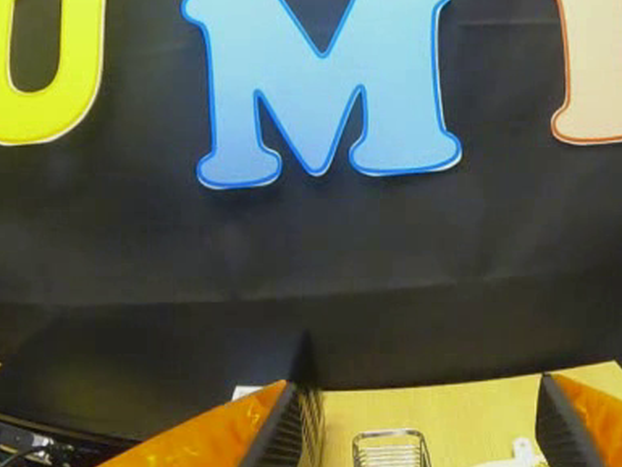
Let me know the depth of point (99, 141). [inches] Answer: 26.0 inches
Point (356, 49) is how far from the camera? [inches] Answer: 24.0 inches
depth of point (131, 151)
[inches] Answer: 26.1 inches
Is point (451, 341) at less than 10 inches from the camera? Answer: No
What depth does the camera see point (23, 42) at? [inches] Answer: 24.1 inches
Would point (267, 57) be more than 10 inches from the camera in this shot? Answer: Yes
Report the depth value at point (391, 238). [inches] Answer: 26.5 inches
